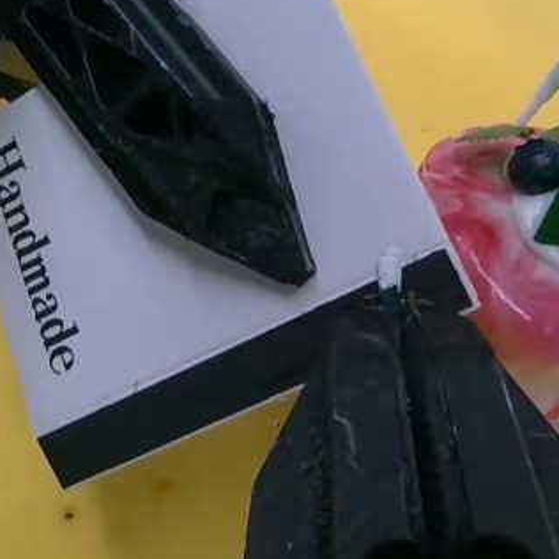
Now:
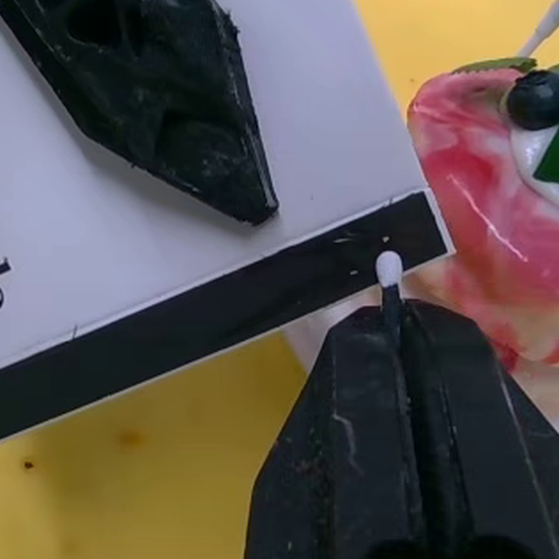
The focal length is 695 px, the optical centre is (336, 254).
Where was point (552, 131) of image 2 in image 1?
[551, 196]
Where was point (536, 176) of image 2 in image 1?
[536, 239]
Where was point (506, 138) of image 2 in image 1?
[508, 203]
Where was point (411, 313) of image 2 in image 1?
on the gripper
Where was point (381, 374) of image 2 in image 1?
on the gripper
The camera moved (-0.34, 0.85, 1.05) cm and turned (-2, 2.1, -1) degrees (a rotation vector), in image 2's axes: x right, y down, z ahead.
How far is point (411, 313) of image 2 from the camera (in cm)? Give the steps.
Match in image 1: it moves with the camera, so can't triangulate
Depth ≈ 8.9 cm
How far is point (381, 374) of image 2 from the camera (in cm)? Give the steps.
Match in image 1: it moves with the camera, so can't triangulate
Depth ≈ 7.5 cm
